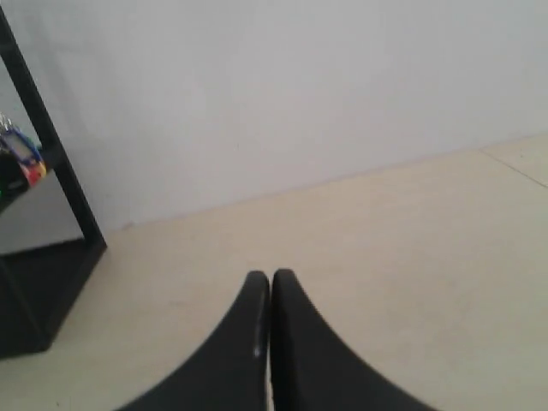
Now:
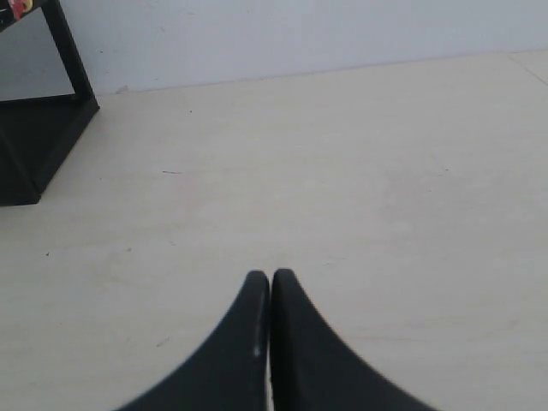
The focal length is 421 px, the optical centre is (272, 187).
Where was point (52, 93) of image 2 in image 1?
[63, 238]
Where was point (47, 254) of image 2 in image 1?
[59, 405]
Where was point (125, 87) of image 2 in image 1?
[131, 223]
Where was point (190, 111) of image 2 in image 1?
[192, 238]
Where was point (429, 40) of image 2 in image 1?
[402, 145]
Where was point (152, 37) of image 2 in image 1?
[153, 176]
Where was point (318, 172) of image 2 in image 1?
[317, 282]
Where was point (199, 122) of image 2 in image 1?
[201, 247]
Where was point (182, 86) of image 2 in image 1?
[184, 215]
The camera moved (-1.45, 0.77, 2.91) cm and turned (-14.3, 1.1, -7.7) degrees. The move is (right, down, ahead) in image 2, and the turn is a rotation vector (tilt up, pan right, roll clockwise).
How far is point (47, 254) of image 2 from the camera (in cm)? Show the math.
Match in image 1: (59, 405)
Lens distortion: small
With the camera's turn undone = (59, 405) rotated by (14.3, -1.1, 7.7) degrees = (48, 259)
Shift in y = 259 - 254 = 5 px, too small to triangulate
Estimated depth ≈ 39.0 cm
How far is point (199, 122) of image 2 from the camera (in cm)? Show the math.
Match in image 1: (201, 247)
Lens distortion: small
With the camera's turn undone = (201, 247) rotated by (14.3, -1.1, 7.7) degrees = (192, 131)
Shift in y = 131 - 122 = 9 px, too small to triangulate
Estimated depth ≈ 56.9 cm
